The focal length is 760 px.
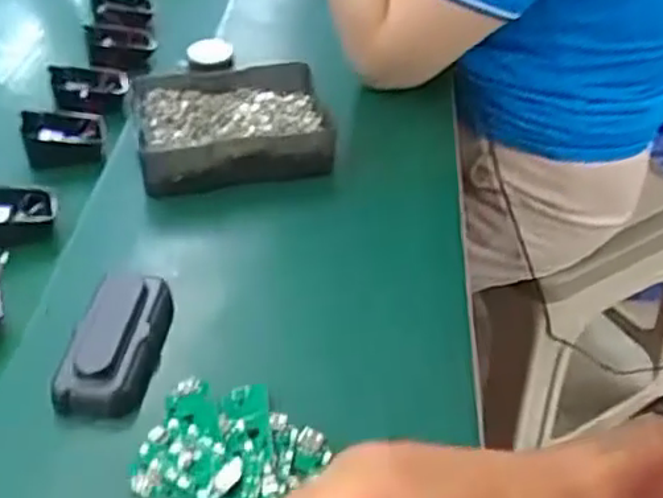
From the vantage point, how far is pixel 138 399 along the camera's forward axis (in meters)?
0.47

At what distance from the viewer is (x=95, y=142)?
2.153ft

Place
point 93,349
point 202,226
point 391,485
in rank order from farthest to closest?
point 202,226, point 93,349, point 391,485

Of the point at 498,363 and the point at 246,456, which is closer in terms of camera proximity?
the point at 246,456

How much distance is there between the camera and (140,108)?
65.6 centimetres

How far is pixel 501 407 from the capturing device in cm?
95.3

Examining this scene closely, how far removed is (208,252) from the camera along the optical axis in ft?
1.92

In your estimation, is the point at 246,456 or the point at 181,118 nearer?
the point at 246,456

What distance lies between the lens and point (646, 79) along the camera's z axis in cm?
77.2

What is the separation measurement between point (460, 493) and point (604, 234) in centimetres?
68.7

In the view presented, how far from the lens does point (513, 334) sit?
2.999ft

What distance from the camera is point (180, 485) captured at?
0.41 meters

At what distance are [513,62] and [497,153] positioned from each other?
10.8cm

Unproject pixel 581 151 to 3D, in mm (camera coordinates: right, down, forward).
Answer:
(265, -104, 809)

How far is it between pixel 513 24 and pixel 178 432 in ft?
1.55

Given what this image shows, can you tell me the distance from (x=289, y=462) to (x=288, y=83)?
0.37 metres

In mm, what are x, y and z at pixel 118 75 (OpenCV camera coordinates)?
(-205, -166, 729)

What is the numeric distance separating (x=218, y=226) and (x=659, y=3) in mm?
471

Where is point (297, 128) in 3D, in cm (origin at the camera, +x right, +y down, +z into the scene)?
(-2.8, -10.0, 63.2)

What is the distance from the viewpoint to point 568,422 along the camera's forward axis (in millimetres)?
1292

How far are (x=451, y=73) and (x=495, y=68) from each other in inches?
1.79

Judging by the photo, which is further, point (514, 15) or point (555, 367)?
point (555, 367)

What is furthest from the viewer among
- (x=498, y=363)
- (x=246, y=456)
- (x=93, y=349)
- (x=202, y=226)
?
(x=498, y=363)
